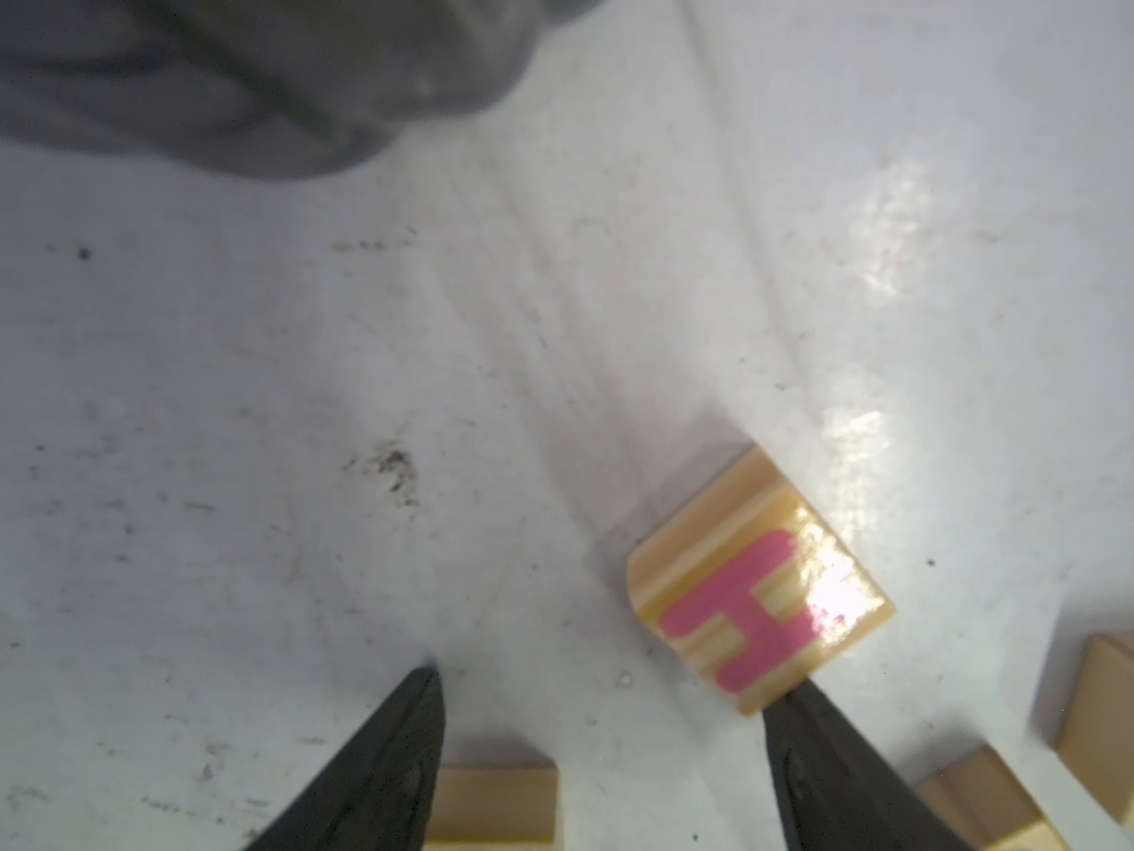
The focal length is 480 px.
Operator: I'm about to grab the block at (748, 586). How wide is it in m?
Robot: 0.03 metres
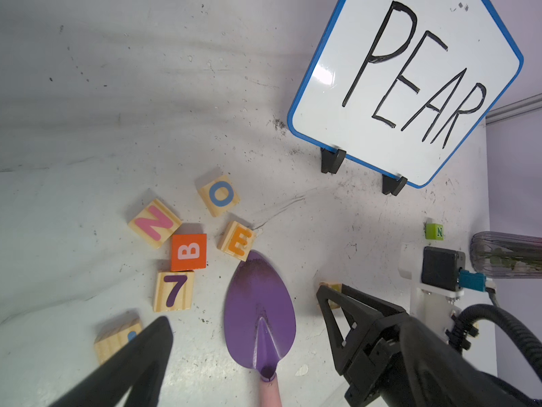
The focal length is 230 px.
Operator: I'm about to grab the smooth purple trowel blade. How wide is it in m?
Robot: 0.08 metres
